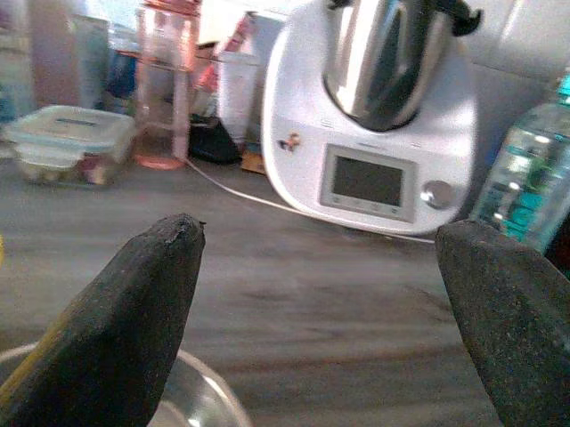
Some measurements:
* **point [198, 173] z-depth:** 520 mm
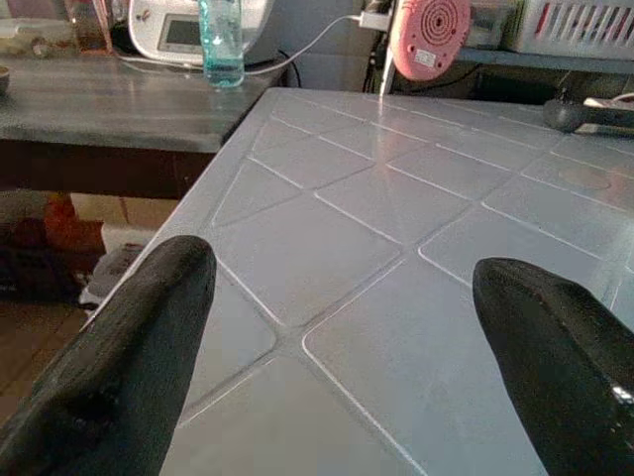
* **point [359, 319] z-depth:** 204 mm
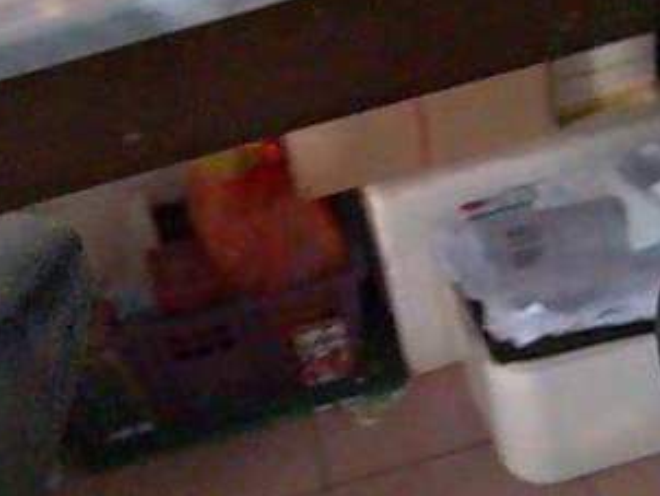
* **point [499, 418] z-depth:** 943 mm
